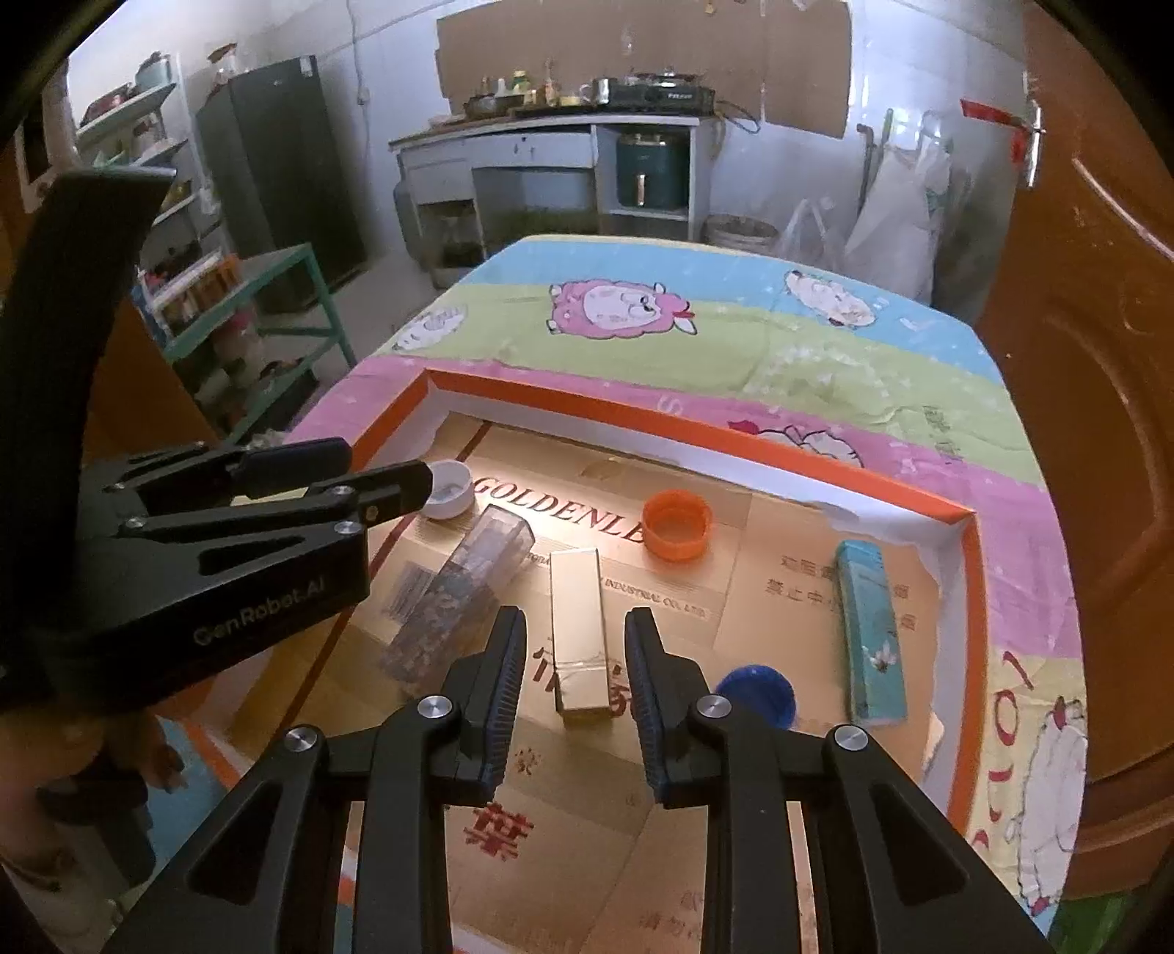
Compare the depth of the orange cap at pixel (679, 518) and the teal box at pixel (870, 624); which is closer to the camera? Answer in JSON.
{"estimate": "teal box"}
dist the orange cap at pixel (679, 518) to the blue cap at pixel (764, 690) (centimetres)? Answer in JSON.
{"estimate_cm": 8.3}
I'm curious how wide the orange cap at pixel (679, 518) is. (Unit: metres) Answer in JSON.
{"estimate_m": 0.029}
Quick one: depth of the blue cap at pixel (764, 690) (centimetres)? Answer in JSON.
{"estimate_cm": 13.5}
